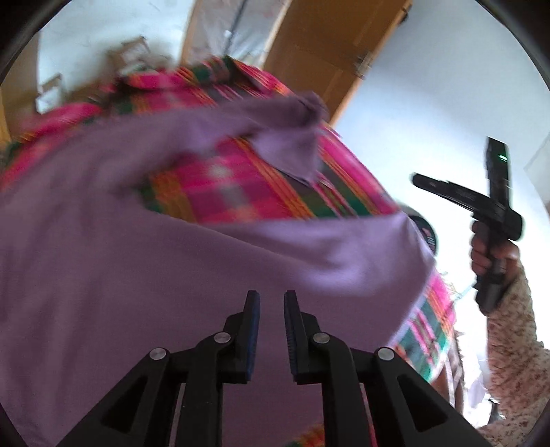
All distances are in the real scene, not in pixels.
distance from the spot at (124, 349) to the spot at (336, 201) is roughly 31 cm
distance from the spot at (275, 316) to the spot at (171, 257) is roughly 10 cm
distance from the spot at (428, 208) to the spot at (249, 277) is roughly 139 cm
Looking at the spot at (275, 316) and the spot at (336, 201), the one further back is the spot at (336, 201).
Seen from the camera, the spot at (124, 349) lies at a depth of 12 cm.
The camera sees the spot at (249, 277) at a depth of 18 cm.
